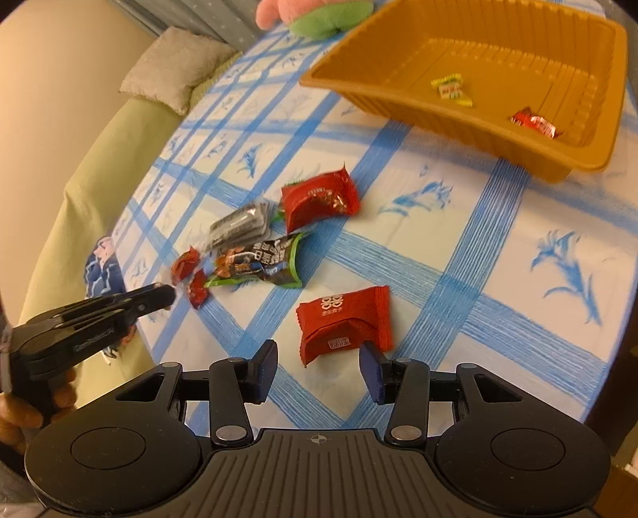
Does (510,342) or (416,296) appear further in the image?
(416,296)

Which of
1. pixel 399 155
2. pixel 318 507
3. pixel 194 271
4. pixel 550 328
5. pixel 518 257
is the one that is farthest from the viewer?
pixel 194 271

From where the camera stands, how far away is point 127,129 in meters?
1.078

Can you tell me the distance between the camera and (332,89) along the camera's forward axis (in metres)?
0.218

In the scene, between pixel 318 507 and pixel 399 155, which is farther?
pixel 399 155

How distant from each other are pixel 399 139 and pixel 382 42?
5.57 inches

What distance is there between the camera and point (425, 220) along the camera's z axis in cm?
19.9

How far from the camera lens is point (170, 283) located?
34.5 cm

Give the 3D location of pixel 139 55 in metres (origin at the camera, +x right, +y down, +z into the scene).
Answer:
(-0.989, -1.220, 1.090)

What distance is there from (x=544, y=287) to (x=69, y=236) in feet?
5.309

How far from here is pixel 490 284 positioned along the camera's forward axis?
0.159 metres

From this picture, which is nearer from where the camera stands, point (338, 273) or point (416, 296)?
point (416, 296)

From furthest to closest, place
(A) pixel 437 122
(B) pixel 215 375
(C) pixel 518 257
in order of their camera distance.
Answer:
(A) pixel 437 122, (C) pixel 518 257, (B) pixel 215 375

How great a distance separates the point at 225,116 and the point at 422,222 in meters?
0.443

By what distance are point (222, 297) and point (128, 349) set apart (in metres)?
1.017

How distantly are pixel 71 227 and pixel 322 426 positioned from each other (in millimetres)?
1500

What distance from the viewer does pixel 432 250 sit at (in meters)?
0.189

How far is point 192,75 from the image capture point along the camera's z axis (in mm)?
1009

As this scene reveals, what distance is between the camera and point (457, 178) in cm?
19.7

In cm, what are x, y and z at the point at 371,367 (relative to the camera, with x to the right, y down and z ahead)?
(2.0, 3.5, 11.0)

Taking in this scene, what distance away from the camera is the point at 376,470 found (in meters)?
0.046

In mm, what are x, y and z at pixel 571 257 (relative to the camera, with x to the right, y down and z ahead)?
(154, -11, 133)
